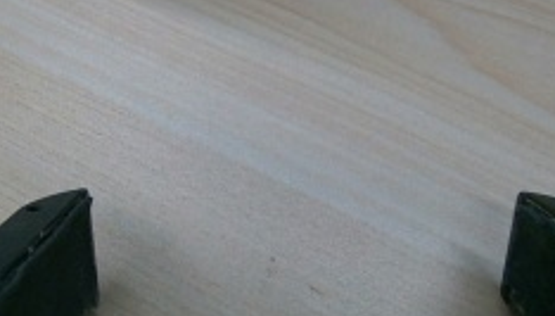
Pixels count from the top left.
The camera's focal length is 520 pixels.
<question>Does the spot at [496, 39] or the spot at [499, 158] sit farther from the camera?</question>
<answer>the spot at [496, 39]</answer>
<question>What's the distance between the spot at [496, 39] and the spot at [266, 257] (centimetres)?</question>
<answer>8.9 cm</answer>
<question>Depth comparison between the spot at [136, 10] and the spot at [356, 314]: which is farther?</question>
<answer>the spot at [136, 10]</answer>
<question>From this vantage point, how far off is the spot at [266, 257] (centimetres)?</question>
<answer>10.6 cm</answer>
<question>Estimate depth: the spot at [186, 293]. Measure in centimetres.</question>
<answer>10.1 cm</answer>
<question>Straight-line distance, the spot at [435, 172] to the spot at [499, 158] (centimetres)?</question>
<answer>1.7 cm</answer>
